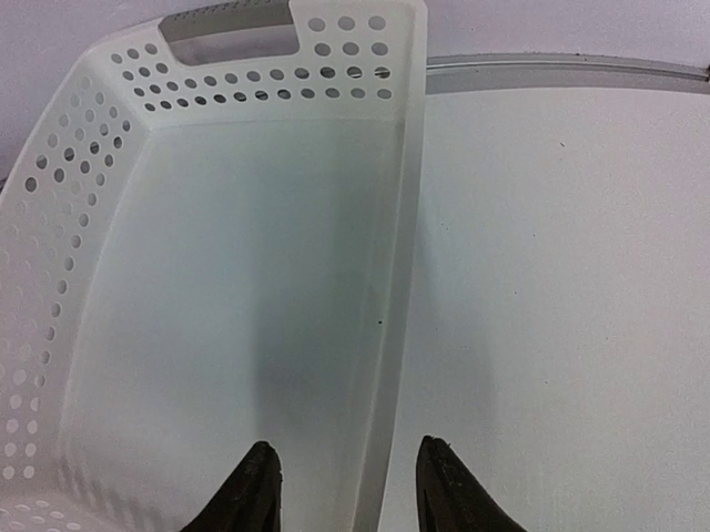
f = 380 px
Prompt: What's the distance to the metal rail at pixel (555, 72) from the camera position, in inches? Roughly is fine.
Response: 9 in

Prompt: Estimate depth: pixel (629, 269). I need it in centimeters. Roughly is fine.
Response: 17 cm

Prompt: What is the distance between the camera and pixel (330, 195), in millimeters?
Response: 202 mm

